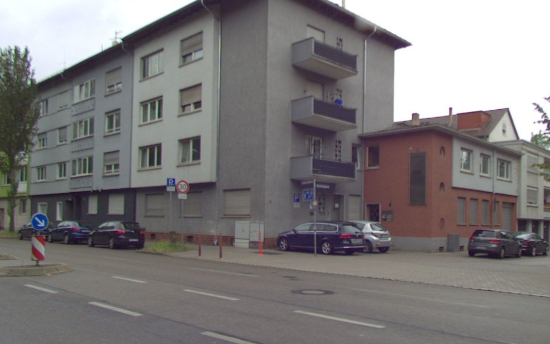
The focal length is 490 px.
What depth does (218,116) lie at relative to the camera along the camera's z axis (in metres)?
27.7

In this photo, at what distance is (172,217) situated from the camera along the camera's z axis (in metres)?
30.6

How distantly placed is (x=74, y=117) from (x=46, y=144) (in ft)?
21.5

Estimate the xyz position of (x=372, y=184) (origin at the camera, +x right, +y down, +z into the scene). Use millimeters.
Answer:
(5867, 734, 29460)

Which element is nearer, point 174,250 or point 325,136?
point 174,250

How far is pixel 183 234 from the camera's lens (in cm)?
2952

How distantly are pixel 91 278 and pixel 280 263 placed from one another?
7.93 metres

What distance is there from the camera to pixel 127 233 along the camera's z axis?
2599 centimetres

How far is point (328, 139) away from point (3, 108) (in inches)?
1076

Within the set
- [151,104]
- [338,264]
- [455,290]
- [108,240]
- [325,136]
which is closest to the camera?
[455,290]

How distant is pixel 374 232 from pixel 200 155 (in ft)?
35.3

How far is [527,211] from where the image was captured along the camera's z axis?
37.4m

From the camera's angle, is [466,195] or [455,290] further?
[466,195]

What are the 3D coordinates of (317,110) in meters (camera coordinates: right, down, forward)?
(2.18, -3.02, 25.35)

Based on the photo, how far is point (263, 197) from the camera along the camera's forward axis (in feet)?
80.9

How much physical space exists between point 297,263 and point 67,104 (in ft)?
106

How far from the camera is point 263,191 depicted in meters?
24.7

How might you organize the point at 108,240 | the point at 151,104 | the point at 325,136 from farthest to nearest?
the point at 151,104 → the point at 325,136 → the point at 108,240

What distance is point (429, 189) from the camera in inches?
1056

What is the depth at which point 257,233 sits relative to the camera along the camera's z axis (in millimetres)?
24298

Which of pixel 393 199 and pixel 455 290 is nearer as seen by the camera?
pixel 455 290

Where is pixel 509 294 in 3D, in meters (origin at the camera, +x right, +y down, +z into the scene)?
(5.16, 2.61, 10.47)

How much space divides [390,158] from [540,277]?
15.5 m
